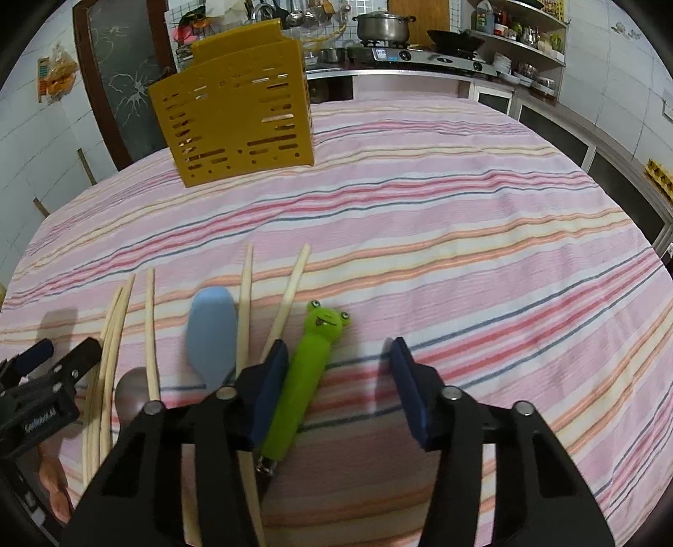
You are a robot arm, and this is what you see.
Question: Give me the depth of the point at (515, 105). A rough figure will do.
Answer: 35 inches, roughly.

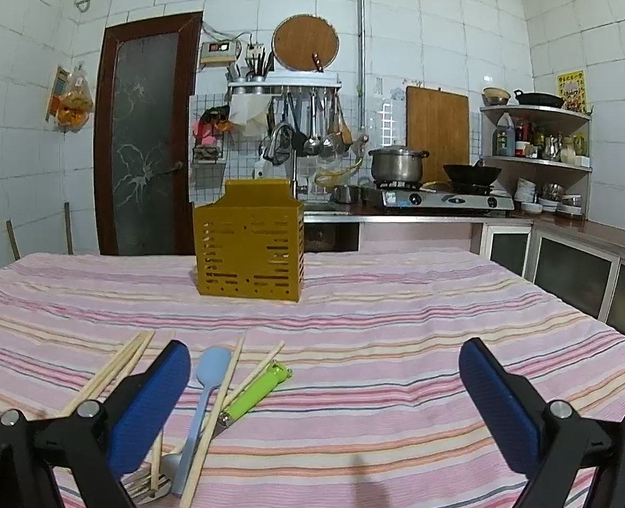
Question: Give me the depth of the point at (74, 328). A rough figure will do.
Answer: 13 inches, roughly.

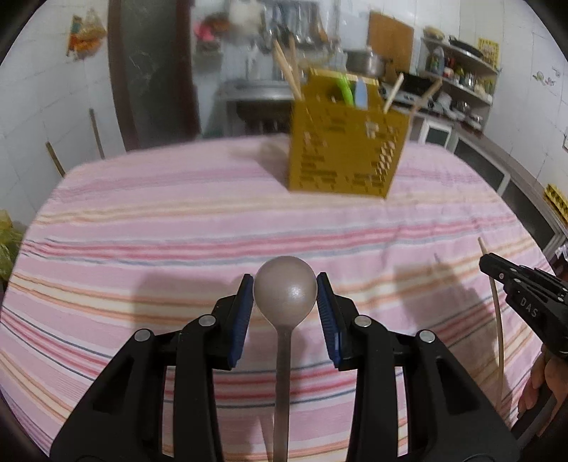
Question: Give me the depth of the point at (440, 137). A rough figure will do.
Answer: 44 inches, roughly.

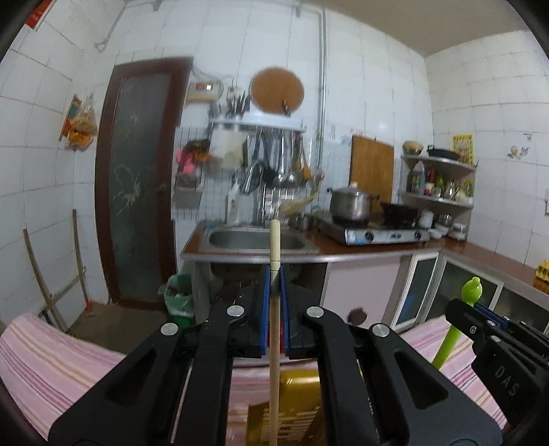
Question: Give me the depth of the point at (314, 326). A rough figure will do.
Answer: 3 inches, roughly.

